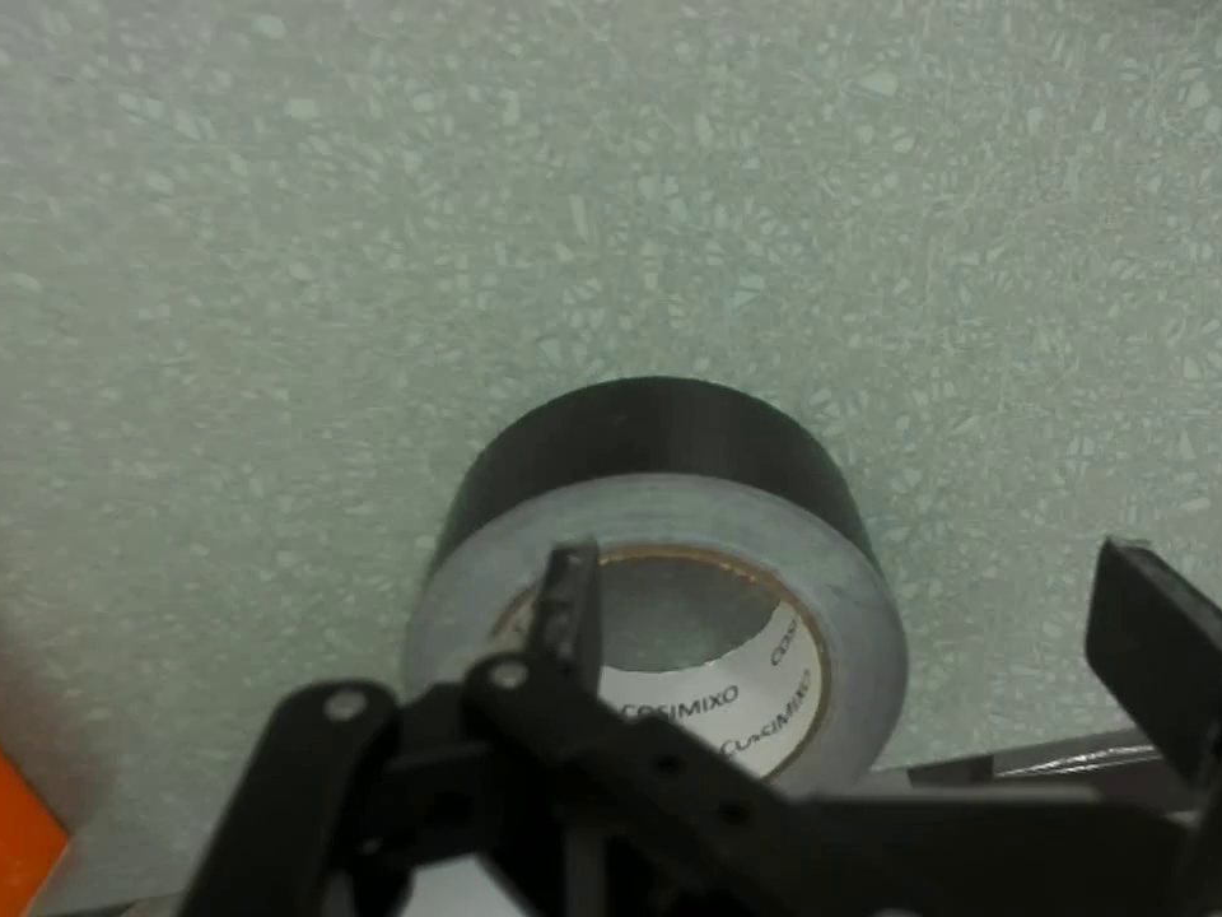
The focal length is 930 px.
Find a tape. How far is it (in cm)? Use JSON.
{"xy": [661, 466], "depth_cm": 19.5}
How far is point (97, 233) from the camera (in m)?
0.217
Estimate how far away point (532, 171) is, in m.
0.212
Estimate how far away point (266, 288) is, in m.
0.224
